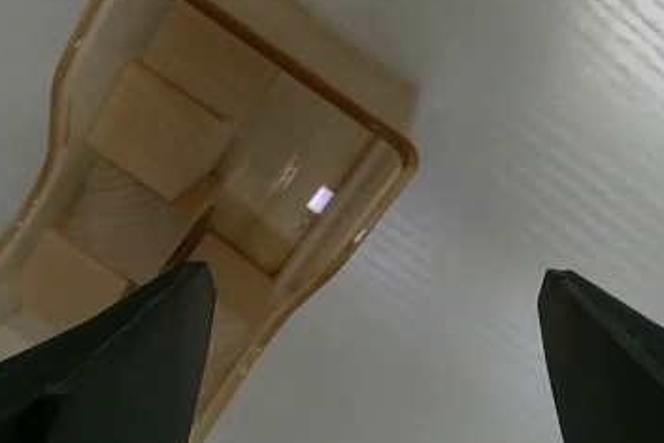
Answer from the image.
**Question:** how far is the tan wood block at column 153, row 131 in front of gripper along the direction its pointing
In mm, please.
**Answer:** It's 62 millimetres.

**Question:** Which side would I find the tan wood block at column 153, row 131 on relative to my fingers, left or right?
**Answer:** left

